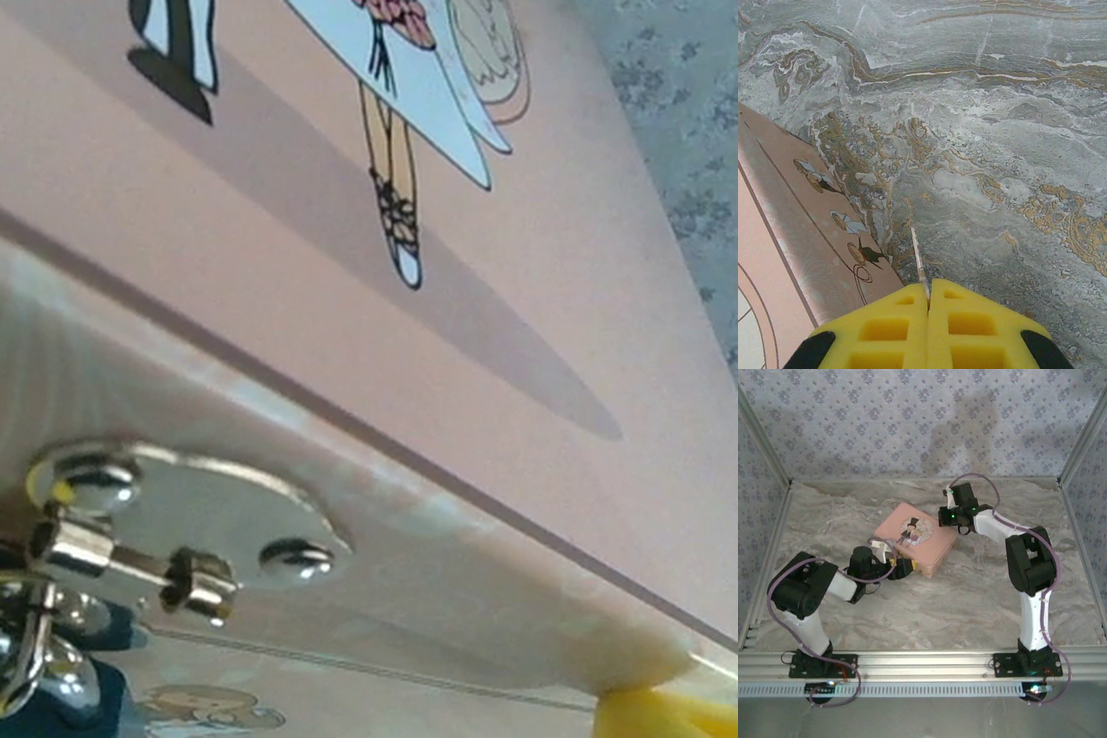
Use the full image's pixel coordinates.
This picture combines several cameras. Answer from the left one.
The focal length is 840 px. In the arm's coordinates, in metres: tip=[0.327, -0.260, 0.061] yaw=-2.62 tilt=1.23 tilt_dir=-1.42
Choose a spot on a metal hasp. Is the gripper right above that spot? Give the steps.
Metal hasp: at (198, 522)
Going straight down, the gripper lands at: (259, 730)
Offset right in the image ~ -0.034 m
Offset up in the image ~ 0.003 m
Image right, in the arm's axes = (cos(yaw), sin(yaw)) = (cos(-2.62), sin(-2.62)) = (-0.867, -0.498)
Image up, in the arm's axes = (-sin(yaw), cos(yaw)) = (0.498, -0.867)
Move = offset right * image right + offset up * image up = -0.034 * (-0.867, -0.498) + 0.003 * (0.498, -0.867) = (0.031, 0.014) m
Target = tip + move = (0.327, -0.260) + (0.031, 0.014) = (0.358, -0.246) m
Length of the move = sqrt(0.031**2 + 0.014**2) = 0.034 m
Lined up (within 0.02 m)? 0.034 >= 0.02, so no
